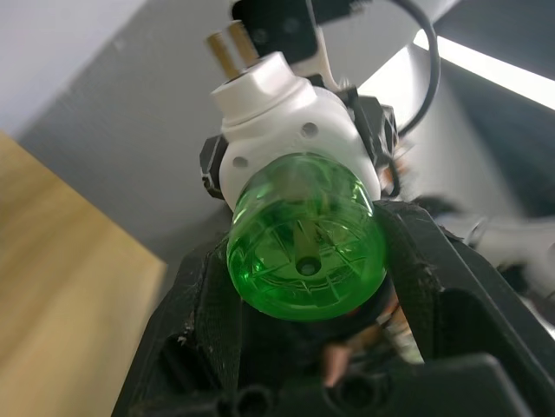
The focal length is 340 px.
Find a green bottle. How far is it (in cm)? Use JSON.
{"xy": [307, 245], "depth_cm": 8.8}
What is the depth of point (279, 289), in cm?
9.2
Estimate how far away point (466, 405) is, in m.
0.051
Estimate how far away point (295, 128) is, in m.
0.114
